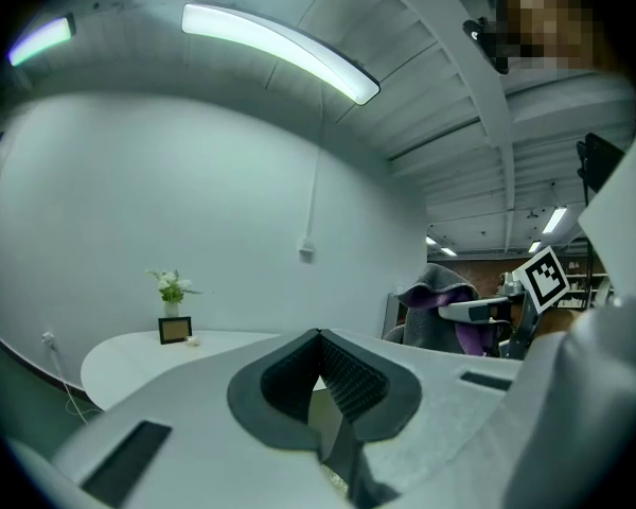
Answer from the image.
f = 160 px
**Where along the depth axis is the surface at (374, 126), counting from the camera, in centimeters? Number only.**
125.9

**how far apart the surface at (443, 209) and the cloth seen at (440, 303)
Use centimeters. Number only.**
327.4

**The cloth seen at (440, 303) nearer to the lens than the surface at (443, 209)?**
Yep.

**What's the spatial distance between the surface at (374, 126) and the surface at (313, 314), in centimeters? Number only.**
176.2

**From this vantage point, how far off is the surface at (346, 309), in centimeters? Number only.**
125.4

